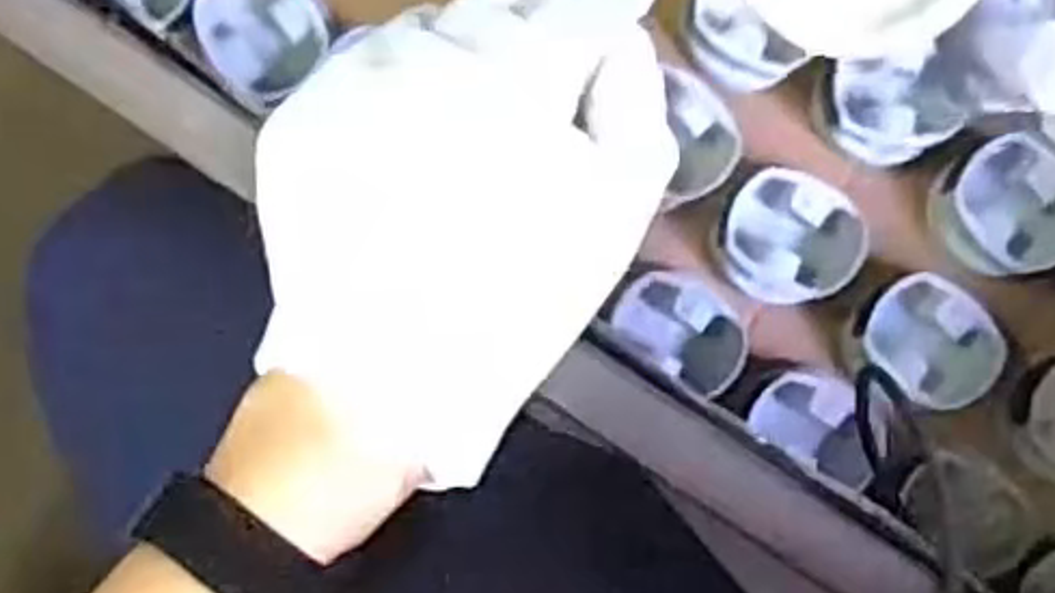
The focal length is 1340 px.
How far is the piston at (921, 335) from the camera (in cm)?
75.9
